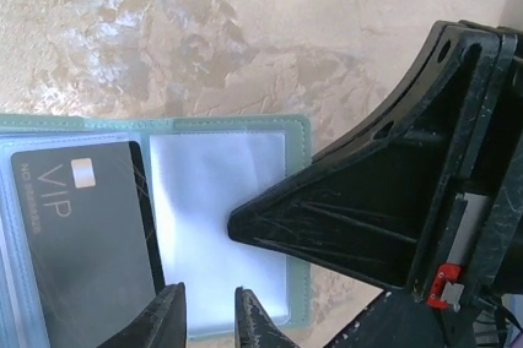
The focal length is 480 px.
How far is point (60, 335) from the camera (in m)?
0.19
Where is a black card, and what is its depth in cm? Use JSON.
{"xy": [84, 194], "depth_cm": 19.0}
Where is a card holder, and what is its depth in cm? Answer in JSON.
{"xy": [195, 159], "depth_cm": 21.1}
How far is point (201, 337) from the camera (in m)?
0.23
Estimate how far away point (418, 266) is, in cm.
18.5
